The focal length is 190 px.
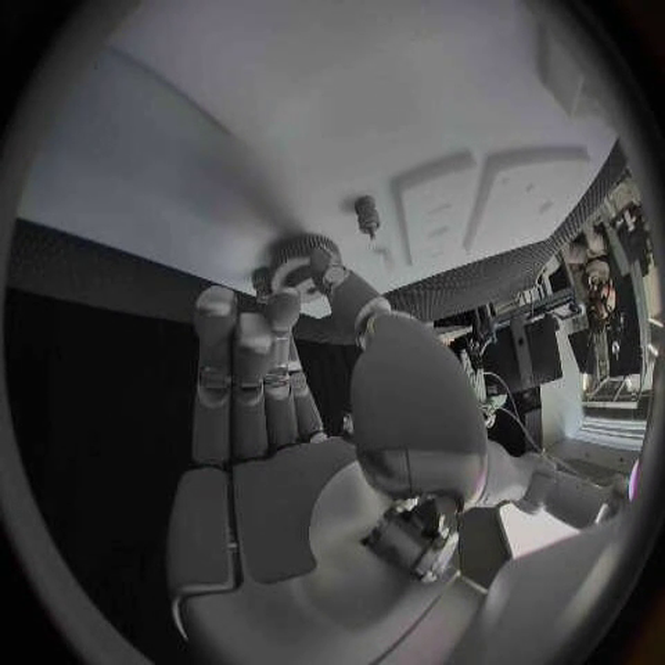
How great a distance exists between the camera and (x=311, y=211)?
0.348 feet

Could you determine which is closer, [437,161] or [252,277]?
[437,161]

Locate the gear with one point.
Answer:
(293, 255)

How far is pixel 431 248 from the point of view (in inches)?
6.06

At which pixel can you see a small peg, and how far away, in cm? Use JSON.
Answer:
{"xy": [367, 211], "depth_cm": 10.0}

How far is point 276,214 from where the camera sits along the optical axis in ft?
0.337

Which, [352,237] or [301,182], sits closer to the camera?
[301,182]

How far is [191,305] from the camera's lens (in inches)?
7.30

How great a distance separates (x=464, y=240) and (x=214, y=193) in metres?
0.208

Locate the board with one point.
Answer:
[348,112]

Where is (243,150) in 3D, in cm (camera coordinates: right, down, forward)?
(-3.7, -6.4, 6.2)

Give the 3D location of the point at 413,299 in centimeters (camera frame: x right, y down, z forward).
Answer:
(16.2, -4.8, 32.7)

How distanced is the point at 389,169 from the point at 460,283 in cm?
27.9

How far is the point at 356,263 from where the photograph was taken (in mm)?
175

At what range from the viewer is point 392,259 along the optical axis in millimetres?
162

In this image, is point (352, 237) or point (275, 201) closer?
point (275, 201)

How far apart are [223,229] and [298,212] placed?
0.049 meters

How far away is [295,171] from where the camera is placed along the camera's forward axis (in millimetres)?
79

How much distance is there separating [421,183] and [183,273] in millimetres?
187

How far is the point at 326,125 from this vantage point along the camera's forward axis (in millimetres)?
59
